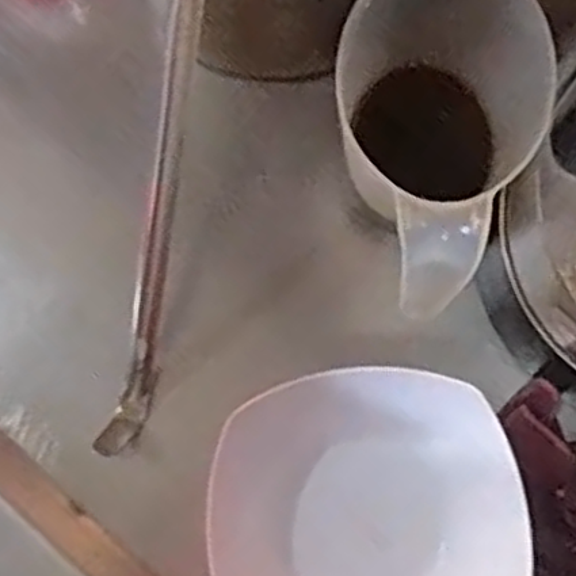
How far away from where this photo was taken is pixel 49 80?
64.3 cm

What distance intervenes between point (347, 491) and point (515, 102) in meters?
0.270

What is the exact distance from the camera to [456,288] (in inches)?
19.80

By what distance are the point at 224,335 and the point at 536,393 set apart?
7.74 inches

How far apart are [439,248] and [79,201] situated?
0.924 ft

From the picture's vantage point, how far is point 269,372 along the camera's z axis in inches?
23.08

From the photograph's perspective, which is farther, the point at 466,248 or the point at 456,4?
the point at 456,4

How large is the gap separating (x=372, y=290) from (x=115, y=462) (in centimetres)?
19.4

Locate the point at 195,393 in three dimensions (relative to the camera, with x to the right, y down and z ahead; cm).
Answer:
(-5.8, 6.6, 58.3)

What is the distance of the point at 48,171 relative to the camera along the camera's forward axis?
2.133 feet

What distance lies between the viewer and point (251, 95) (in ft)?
2.024

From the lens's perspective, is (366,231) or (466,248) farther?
(366,231)

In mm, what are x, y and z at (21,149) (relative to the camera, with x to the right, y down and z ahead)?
(-190, -99, 646)

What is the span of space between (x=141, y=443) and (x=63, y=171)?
0.678 ft

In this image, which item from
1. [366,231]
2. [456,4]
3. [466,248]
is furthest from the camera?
[366,231]

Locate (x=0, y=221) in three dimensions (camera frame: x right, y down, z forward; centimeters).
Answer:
(-20.3, -4.7, 64.6)

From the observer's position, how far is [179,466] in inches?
22.82

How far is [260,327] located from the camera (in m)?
0.595

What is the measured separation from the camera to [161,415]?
1.896ft

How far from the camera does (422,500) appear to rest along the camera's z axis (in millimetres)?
552

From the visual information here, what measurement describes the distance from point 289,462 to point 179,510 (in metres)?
0.078

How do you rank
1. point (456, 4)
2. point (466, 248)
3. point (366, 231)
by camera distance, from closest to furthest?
point (466, 248)
point (456, 4)
point (366, 231)
